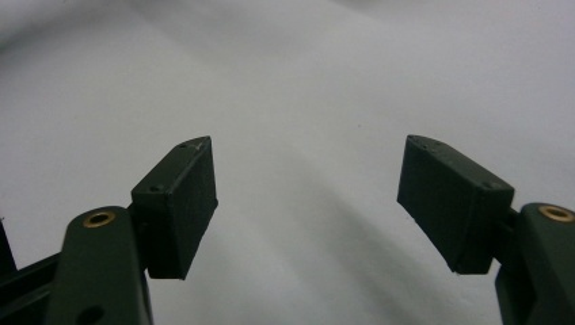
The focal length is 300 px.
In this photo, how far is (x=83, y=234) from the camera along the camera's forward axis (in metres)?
0.064

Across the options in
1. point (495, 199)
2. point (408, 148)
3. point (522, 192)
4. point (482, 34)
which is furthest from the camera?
point (482, 34)

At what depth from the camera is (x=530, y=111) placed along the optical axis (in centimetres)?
15.3

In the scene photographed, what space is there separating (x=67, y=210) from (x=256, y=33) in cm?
18.2

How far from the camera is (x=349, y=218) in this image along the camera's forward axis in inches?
5.51

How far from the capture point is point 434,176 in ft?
0.279

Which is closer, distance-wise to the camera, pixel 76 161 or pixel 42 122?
pixel 76 161

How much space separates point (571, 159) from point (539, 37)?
9.1cm

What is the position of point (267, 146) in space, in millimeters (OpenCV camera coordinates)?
(-11, -9, 173)

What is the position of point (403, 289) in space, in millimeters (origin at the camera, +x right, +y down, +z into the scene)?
(47, 52, 119)

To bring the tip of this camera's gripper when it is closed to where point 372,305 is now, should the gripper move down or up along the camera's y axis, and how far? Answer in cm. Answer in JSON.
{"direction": "down", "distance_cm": 5.1}

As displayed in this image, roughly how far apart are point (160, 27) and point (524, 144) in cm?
28.9

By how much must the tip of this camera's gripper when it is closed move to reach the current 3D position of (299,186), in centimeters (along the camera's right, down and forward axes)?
(-0.3, 0.6, 4.2)

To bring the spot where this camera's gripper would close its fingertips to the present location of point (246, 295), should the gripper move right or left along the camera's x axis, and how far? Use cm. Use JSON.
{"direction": "left", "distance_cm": 2.7}

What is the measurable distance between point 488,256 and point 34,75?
357mm

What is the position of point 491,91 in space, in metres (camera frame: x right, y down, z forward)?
(0.115, -0.040, 0.165)

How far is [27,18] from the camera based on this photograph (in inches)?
13.15

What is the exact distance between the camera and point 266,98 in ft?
0.640

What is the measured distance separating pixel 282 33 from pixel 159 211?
0.198 metres

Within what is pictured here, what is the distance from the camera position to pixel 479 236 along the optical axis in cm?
7.3

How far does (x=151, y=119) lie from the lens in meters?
0.205

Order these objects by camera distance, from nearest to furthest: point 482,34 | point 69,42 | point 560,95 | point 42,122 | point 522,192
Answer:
point 522,192, point 560,95, point 482,34, point 42,122, point 69,42

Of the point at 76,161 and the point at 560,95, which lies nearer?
the point at 560,95

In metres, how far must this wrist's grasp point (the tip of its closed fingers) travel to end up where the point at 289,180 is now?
0.046

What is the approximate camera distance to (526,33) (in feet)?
0.602

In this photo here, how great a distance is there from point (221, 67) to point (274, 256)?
0.491 ft

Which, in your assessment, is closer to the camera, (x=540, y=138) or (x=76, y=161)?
(x=540, y=138)
